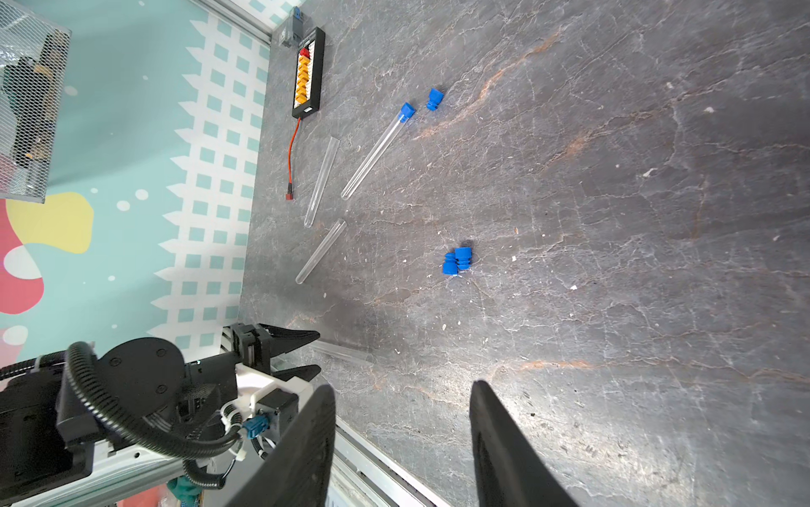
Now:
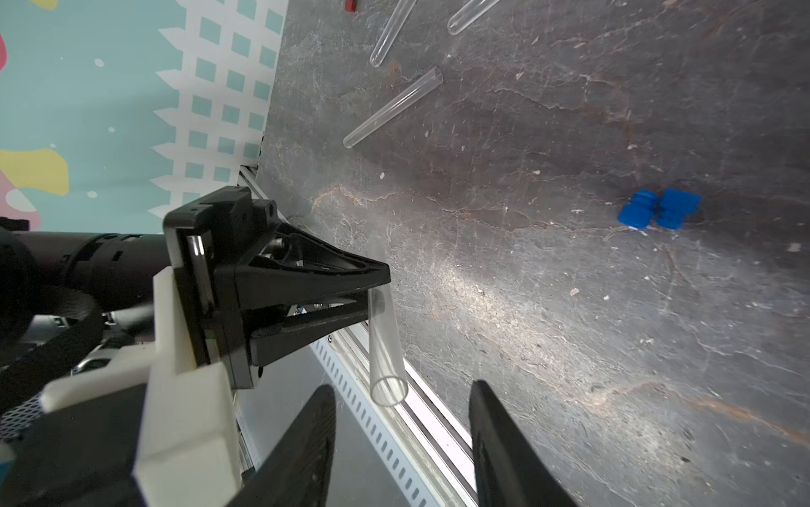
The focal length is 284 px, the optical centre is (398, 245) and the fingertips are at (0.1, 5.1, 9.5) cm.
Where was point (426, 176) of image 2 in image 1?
[350, 285]
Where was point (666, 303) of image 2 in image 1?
[484, 312]
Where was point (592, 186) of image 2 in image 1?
[430, 259]
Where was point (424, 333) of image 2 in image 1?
[374, 408]
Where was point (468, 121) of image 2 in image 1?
[364, 244]
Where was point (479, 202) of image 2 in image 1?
[382, 290]
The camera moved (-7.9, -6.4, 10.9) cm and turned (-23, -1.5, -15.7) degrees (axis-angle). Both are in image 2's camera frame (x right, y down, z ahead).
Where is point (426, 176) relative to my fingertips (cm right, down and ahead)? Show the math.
Same point in image 1: (350, 285)
Lens distortion: small
With the camera's turn undone = (350, 285) rotated by (23, 1.5, 15.7) degrees = (363, 156)
Parallax in x = 363 − 426 = -63 px
Pixels from centre = 363 − 398 = -35 px
Depth = (focal length × move right − pixels from centre × move ahead) ÷ parallax = (284 × (-7.9) − (-35) × 10.9) ÷ (-63) = (-2243.6 − (-381.5)) ÷ (-63) = -1862.1 ÷ (-63) = 29.6 cm
Right of the camera ≈ 2.9 cm
Down from the camera ≈ -6.7 cm
Offset = (right, down, depth) − fingertips = (2.9, -6.7, 29.6) − (0.1, 5.1, 9.5) = (2.8, -11.8, 20.1) cm
Between the fingers? no
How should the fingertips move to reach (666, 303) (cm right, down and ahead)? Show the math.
Same point in image 1: (484, 312)
Lens distortion: small
With the camera's turn undone = (484, 312) rotated by (23, 1.5, 15.7) degrees = (484, 219)
Parallax in x = 484 − 666 = -182 px
Pixels from centre = 484 − 398 = 86 px
Depth = (focal length × move right − pixels from centre × move ahead) ÷ parallax = (284 × (-7.9) − 86 × 10.9) ÷ (-182) = (-2243.6 − 937.4) ÷ (-182) = -3181 ÷ (-182) = 17.5 cm
Right of the camera ≈ 16.6 cm
Down from the camera ≈ 3.3 cm
Offset = (right, down, depth) − fingertips = (16.6, 3.3, 17.5) − (0.1, 5.1, 9.5) = (16.5, -1.8, 8.0) cm
Between the fingers? no
